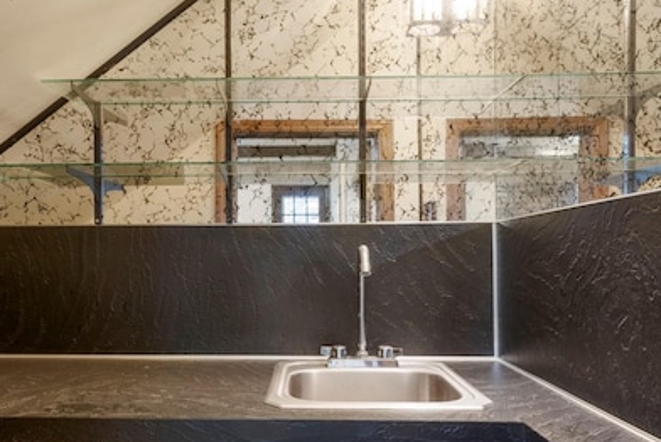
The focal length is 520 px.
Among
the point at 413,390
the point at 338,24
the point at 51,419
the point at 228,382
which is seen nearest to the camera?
the point at 51,419

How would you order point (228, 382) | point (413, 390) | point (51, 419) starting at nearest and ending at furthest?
point (51, 419), point (228, 382), point (413, 390)

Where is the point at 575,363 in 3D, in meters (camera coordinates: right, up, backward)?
(0.55, -0.33, -1.20)

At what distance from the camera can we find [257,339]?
1.69m

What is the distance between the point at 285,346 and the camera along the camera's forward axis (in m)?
1.69

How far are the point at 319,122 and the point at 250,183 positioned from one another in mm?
327

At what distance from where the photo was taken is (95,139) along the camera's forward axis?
1709 millimetres

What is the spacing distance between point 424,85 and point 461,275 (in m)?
0.62

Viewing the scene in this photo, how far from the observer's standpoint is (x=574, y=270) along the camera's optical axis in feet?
3.99

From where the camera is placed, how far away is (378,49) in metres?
1.92

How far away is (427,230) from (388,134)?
384 millimetres

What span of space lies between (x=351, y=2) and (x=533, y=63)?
0.66 meters

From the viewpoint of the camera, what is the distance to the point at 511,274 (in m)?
1.61

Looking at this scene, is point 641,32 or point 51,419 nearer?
point 51,419

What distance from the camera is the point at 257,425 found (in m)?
0.99

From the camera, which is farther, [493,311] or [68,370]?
[493,311]

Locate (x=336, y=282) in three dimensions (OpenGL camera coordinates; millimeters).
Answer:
(16, -208, -1713)

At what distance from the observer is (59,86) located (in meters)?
1.59

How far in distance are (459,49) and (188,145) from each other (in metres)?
1.03

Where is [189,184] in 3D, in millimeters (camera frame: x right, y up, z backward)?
(-485, 121, -1754)

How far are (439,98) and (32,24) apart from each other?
1.20m

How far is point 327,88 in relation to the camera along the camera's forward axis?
1.70 m

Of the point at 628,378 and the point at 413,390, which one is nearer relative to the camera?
the point at 628,378
